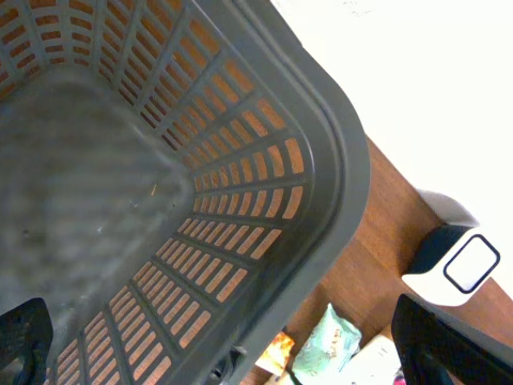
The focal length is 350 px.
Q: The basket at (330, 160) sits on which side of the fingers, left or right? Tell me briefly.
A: The basket at (330, 160)? right.
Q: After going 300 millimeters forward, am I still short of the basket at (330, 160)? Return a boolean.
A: false
